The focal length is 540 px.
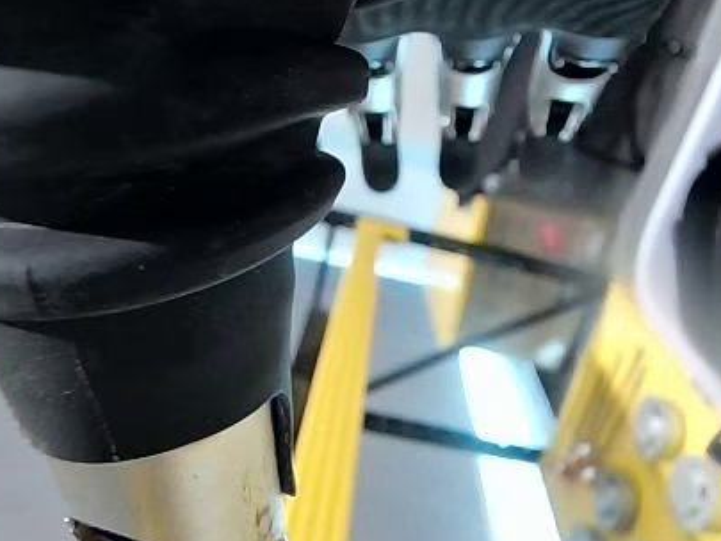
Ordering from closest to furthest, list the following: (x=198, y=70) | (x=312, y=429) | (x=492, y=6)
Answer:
1. (x=198, y=70)
2. (x=492, y=6)
3. (x=312, y=429)

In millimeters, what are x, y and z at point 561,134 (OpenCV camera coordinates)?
(59, -40, 152)

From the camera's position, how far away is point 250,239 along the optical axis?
5.8 cm

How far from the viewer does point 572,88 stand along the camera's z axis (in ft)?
0.41

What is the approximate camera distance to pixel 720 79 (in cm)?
36.4

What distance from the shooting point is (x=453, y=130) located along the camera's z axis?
0.537 feet

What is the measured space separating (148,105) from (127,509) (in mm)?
53

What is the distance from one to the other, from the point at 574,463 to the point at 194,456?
1088mm

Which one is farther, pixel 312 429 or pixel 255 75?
pixel 312 429

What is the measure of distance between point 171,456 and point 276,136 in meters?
0.04

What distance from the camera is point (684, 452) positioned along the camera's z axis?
731mm

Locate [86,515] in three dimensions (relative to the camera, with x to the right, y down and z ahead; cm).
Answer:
(-3.5, 3.1, 7.3)

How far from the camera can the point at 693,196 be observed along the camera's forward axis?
0.991 ft

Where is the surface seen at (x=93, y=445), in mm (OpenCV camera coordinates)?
(-31, 21, 67)

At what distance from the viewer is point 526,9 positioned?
87 millimetres

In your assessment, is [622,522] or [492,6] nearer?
[492,6]

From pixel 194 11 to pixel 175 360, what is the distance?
37mm

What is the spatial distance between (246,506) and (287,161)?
0.05 m

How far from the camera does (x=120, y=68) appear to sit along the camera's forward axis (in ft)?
0.15

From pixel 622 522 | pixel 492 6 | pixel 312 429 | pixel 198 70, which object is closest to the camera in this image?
pixel 198 70

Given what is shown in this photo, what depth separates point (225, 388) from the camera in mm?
69

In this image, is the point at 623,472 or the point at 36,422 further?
the point at 623,472

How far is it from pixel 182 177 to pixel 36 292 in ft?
0.06
